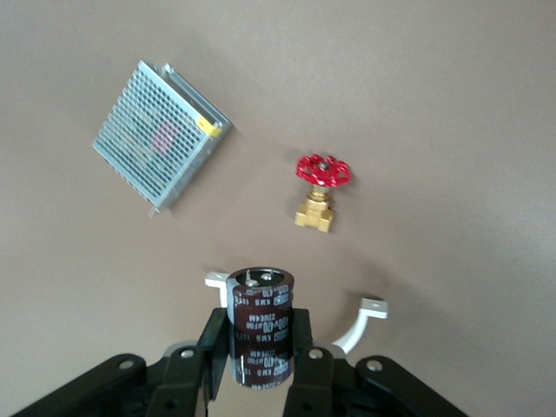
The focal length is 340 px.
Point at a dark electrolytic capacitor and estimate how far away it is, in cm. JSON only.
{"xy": [259, 291], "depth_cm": 13.8}
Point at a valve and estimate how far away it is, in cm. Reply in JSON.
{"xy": [327, 173], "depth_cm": 30.9}
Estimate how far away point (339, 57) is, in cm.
31.9
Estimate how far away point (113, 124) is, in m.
0.362
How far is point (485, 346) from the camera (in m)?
0.346
